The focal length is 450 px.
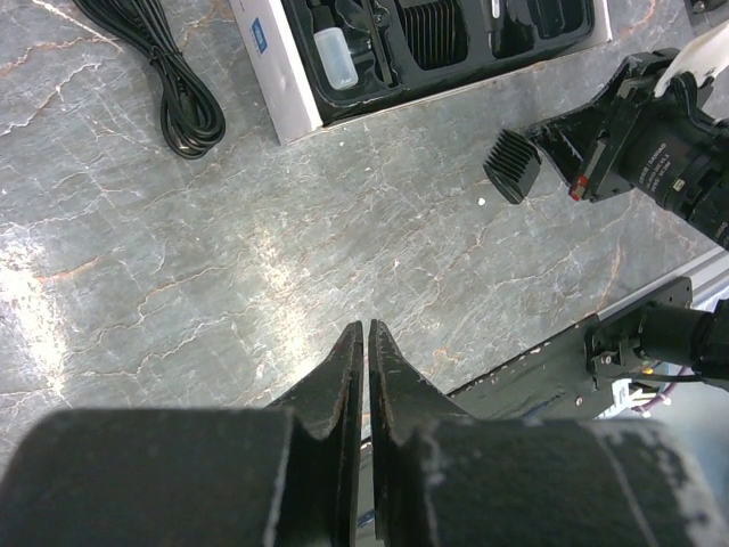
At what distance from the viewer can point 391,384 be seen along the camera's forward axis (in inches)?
3.76

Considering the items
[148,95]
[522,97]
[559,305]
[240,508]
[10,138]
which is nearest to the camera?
[240,508]

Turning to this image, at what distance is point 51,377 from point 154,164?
13.0cm

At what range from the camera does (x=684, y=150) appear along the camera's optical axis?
268 mm

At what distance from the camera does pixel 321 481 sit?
59 millimetres

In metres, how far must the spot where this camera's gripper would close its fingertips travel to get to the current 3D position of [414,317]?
0.211

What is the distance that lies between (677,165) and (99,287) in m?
0.349

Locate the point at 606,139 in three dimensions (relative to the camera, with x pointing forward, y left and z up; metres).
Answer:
(0.303, -0.161, 0.093)

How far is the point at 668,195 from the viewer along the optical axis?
0.280m

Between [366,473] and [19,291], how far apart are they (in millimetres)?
260

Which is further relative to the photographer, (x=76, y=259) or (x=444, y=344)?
(x=444, y=344)

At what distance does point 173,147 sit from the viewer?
0.252 meters

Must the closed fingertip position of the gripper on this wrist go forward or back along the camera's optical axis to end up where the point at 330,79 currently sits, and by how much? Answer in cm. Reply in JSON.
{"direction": "forward", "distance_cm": 9.9}

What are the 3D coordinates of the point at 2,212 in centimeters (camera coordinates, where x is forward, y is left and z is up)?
(22.4, 18.7, 3.2)

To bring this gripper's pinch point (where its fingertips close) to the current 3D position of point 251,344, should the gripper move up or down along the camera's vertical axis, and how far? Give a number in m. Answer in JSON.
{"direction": "down", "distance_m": 0.027}

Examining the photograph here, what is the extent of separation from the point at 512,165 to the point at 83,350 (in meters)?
0.338

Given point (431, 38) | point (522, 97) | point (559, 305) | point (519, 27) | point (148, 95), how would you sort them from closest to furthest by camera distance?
1. point (148, 95)
2. point (431, 38)
3. point (519, 27)
4. point (522, 97)
5. point (559, 305)

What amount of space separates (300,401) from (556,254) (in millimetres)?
401

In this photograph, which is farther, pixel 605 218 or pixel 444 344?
pixel 605 218

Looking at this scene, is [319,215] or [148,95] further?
[319,215]

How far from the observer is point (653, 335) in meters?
0.478

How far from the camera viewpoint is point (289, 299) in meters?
0.304

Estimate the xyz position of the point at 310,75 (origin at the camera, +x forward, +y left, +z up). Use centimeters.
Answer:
(23.8, 3.3, 10.7)

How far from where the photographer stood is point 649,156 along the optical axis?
0.286 m

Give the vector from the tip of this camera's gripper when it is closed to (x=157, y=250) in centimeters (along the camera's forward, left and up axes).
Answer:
(11.2, 12.4, 3.3)

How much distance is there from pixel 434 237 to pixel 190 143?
0.630ft

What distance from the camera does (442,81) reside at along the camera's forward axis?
28.2cm
